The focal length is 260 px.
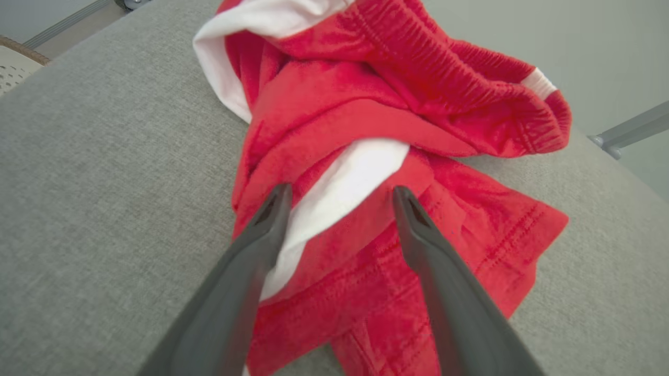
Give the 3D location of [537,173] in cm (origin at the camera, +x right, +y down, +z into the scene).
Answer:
(14.3, -0.5, 17.2)

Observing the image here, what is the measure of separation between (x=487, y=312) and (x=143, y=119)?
15.2cm

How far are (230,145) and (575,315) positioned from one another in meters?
0.209

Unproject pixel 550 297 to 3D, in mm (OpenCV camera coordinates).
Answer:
(120, 65, 134)

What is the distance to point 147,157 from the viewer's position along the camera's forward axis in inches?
4.40

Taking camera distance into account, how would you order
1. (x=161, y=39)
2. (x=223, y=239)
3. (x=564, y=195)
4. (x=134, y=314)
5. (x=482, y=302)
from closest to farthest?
(x=482, y=302)
(x=134, y=314)
(x=223, y=239)
(x=161, y=39)
(x=564, y=195)

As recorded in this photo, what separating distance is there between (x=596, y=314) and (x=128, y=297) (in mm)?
238

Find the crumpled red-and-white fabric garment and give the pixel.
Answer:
[366, 89]

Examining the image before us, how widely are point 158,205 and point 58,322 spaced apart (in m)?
0.050

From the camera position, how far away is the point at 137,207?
0.328 feet

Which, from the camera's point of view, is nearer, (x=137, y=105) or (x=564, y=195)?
(x=137, y=105)

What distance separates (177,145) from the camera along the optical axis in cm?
11.8

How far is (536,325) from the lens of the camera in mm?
125

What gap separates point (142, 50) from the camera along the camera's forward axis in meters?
0.131

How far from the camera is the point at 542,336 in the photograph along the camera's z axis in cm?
12.4

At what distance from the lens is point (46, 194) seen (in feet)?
0.309

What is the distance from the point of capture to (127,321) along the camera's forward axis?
8.6 cm

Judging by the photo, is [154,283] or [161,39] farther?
[161,39]
